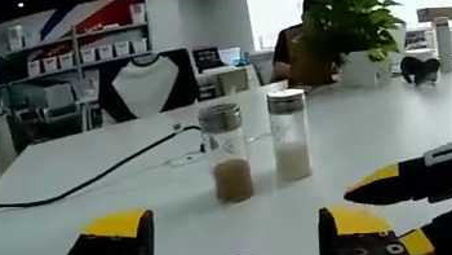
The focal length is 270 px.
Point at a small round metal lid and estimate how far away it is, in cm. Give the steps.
Position in the image: (288, 100)
Edges: (267, 101), (304, 101)
Size in the image = 304 - 267 = 37 px
Physical size: about 4.9 cm
Depth = focal length * physical size / size in the image = 270 * 4.9 / 37 = 35.8 cm
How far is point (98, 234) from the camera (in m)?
0.077
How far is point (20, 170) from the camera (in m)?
0.541
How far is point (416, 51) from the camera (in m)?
0.975
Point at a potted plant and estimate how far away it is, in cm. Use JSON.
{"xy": [351, 27], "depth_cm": 88.0}
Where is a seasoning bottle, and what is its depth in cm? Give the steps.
Position in the image: (225, 148)
Edges: (207, 156), (246, 150)
Size in the image = sqrt((246 - 207)^2 + (156 - 150)^2) = 39 px
Physical size: about 4.9 cm
Depth = focal length * physical size / size in the image = 270 * 4.9 / 39 = 33.9 cm
